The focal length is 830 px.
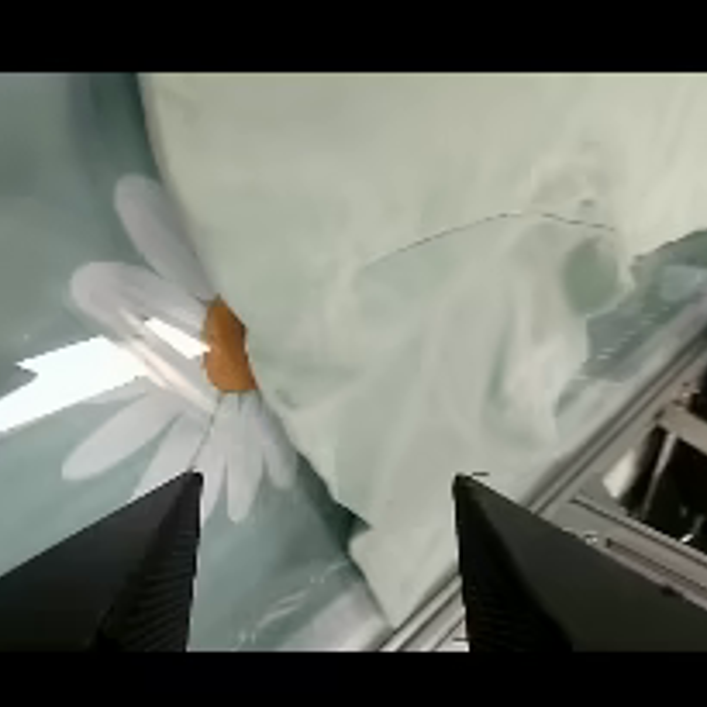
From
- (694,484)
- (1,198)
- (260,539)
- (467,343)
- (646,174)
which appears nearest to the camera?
(1,198)

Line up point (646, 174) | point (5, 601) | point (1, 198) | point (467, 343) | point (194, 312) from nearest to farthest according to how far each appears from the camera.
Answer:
point (5, 601)
point (1, 198)
point (194, 312)
point (467, 343)
point (646, 174)

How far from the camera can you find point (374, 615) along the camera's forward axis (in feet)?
1.150

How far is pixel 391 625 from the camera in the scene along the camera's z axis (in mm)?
369

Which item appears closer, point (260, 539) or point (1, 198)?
point (1, 198)

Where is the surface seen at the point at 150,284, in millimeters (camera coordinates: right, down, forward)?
(-46, -16, 186)

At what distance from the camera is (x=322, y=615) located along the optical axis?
12.25 inches

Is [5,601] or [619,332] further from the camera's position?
[619,332]

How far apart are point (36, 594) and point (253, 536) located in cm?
18.1

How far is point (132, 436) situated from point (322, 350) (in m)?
0.071

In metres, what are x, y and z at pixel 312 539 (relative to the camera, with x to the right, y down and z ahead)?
(-0.014, 0.064, 0.284)

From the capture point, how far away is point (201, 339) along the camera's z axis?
0.673ft

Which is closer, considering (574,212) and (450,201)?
(450,201)

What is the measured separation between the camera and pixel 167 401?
20.3cm

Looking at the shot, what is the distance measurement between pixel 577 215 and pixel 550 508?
0.625 ft

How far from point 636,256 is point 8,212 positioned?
38.5 cm

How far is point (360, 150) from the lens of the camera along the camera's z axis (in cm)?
23.2

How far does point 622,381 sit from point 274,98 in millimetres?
393

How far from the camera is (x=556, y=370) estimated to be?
0.424 m

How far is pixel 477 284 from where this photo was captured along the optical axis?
0.319m

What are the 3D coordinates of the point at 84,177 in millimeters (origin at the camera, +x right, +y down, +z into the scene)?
(-53, -35, 163)

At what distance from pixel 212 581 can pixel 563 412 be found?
0.270 meters

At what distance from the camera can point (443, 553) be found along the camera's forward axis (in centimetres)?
38.5
